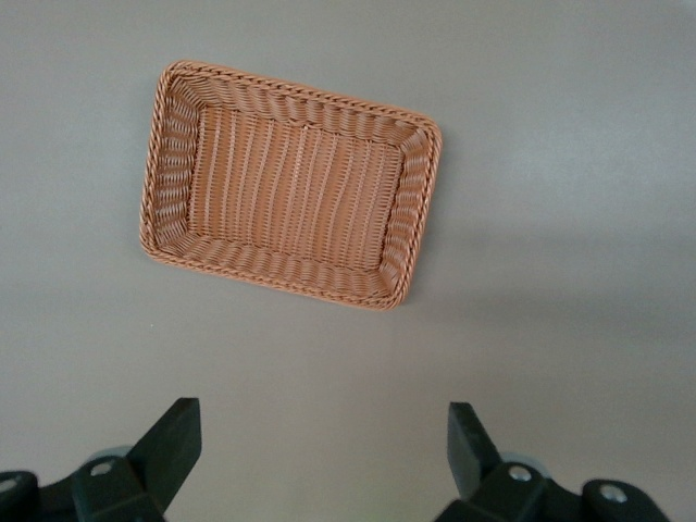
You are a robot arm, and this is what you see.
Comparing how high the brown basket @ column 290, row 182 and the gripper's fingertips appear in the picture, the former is higher.
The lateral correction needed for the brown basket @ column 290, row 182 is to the left.
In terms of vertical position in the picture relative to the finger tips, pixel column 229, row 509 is further down.
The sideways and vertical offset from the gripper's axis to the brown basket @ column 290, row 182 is 7cm left and 14cm up.
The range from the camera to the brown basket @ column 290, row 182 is 56cm.
